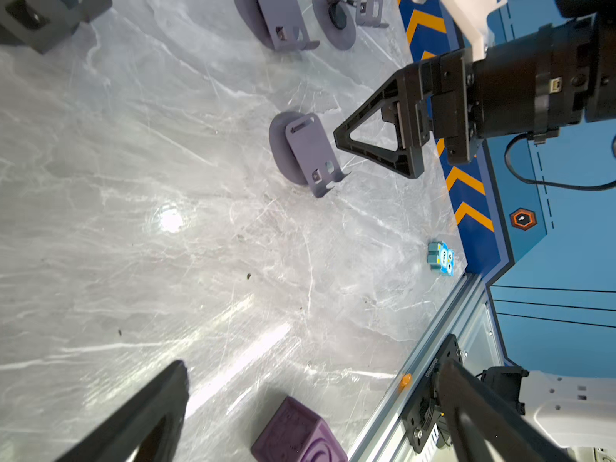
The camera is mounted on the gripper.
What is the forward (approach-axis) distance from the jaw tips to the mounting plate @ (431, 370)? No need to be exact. 9 inches.
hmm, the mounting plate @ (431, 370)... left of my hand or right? Right.
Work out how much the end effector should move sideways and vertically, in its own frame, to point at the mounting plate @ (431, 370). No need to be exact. Right 8 inches, down 12 inches.
